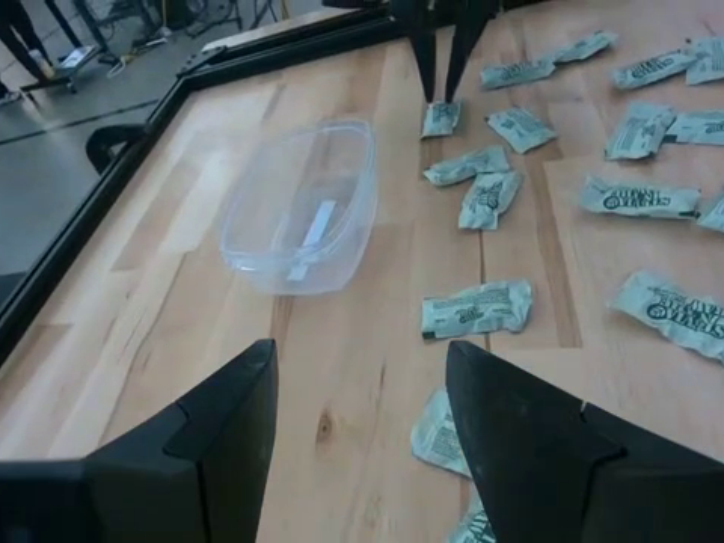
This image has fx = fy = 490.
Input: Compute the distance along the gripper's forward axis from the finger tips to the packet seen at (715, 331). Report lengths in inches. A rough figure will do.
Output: 4 inches.
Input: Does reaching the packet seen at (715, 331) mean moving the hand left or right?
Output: Right.
